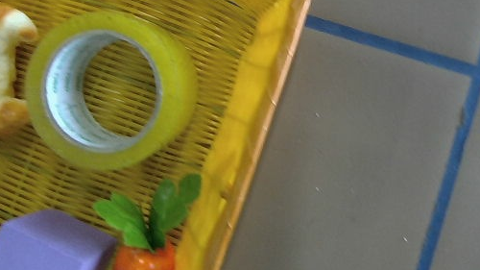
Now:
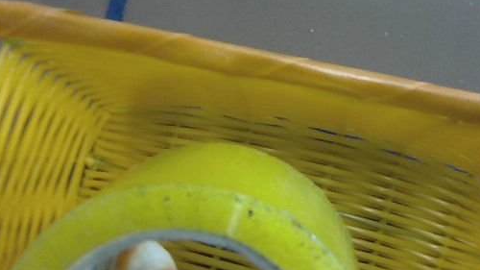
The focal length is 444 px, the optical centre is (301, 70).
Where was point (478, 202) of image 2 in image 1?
[230, 17]
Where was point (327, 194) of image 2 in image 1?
[141, 6]
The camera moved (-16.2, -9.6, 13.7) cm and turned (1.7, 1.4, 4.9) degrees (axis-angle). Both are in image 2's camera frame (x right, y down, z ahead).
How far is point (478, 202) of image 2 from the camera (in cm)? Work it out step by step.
Same point in image 1: (230, 17)
Lens distortion: small
Corrected for the turn = (230, 17) rotated by (-1.7, -1.4, -4.9) degrees = (215, 37)
Parallax in x = 215 - 478 = -263 px
Pixels from centre = 215 - 301 = -86 px
Depth = (focal length * move right - pixels from centre * move ahead) / parallax = (444 * (-16.2) - (-86) * 13.7) / (-263) = (-7192.8 - (-1178.2)) / (-263) = -6014.6 / (-263) = 22.9 cm
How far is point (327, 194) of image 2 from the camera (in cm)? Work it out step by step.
Same point in image 1: (141, 6)
Lens distortion: small
Corrected for the turn = (141, 6) rotated by (-1.7, -1.4, -4.9) degrees = (125, 33)
Parallax in x = 125 - 327 = -202 px
Pixels from centre = 125 - 301 = -176 px
Depth = (focal length * move right - pixels from centre * move ahead) / parallax = (444 * (-16.2) - (-176) * 13.7) / (-202) = (-7192.8 - (-2411.2)) / (-202) = -4781.6 / (-202) = 23.7 cm
